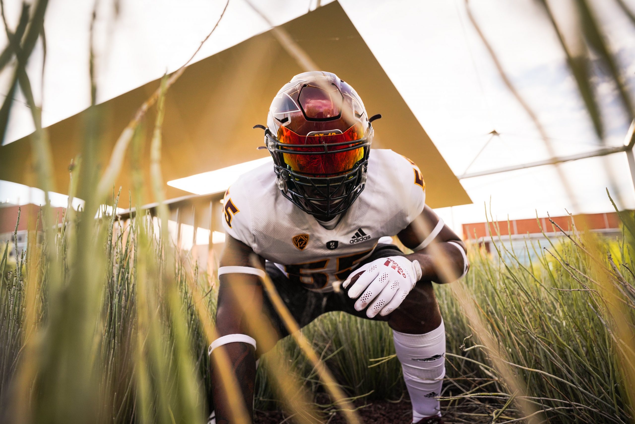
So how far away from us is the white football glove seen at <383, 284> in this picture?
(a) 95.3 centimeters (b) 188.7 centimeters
a
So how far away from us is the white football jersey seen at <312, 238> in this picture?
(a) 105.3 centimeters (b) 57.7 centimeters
a
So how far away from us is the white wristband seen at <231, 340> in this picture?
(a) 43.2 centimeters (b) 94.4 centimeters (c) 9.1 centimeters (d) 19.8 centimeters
b
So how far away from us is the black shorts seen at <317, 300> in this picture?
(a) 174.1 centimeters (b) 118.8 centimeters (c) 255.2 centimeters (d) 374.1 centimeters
b
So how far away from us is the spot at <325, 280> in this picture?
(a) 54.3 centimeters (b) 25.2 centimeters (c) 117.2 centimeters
c
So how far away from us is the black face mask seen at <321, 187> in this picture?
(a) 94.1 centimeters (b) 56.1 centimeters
a
